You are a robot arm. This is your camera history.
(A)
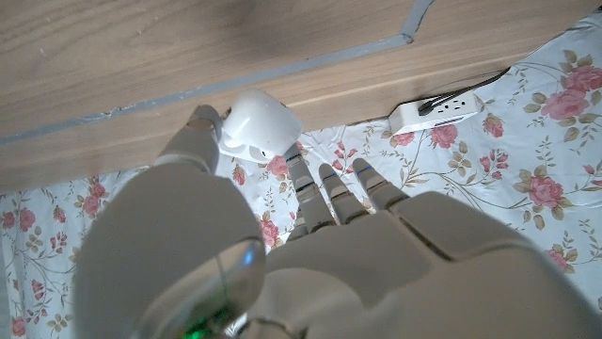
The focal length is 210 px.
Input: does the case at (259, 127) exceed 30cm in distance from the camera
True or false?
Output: false
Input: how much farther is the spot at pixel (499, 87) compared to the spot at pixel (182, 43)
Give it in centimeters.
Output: 25.8
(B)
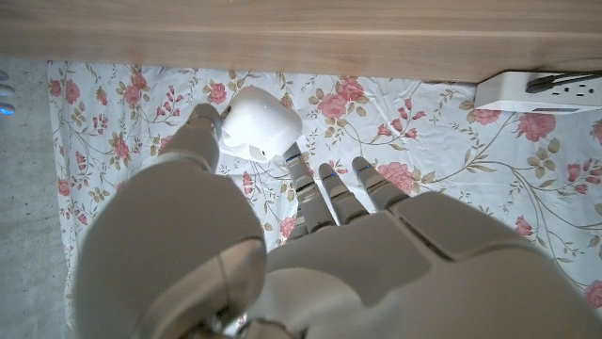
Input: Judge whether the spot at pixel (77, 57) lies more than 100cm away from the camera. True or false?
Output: false
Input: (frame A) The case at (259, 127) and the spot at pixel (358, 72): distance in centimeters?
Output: 21.3
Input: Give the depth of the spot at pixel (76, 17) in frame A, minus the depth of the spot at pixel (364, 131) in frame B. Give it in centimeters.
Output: -30.7
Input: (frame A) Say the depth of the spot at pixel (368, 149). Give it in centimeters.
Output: 48.5
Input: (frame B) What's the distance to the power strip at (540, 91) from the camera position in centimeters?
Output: 32.0
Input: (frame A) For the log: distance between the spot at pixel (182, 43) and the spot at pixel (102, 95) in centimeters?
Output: 13.3
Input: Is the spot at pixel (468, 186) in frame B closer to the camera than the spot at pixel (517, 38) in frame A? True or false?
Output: false
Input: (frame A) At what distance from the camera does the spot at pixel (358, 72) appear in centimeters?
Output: 28.0
